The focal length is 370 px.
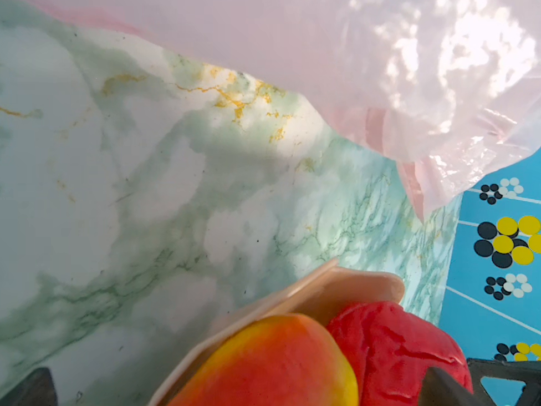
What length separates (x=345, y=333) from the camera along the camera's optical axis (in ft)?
0.569

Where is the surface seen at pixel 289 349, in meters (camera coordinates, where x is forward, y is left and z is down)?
(0.125, -0.006, 0.043)

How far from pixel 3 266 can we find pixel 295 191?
0.521ft

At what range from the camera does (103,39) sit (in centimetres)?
11.5

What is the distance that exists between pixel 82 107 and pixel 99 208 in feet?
0.112

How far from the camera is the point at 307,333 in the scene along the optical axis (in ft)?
0.436

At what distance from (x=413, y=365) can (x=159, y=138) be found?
13.2 cm

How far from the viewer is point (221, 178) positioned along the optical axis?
6.92 inches

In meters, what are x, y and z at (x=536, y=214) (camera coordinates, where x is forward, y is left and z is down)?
(0.636, -0.415, 0.015)

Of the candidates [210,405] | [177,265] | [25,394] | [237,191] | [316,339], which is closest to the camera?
[25,394]

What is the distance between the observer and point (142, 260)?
149mm

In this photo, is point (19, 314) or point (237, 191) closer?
point (19, 314)

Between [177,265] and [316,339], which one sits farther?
[177,265]

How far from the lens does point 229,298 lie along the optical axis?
0.201 meters

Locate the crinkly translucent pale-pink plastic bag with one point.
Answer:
(469, 36)

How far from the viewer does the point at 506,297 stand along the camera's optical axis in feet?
2.218

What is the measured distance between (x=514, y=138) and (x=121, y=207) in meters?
0.182

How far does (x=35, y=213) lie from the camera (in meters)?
0.111
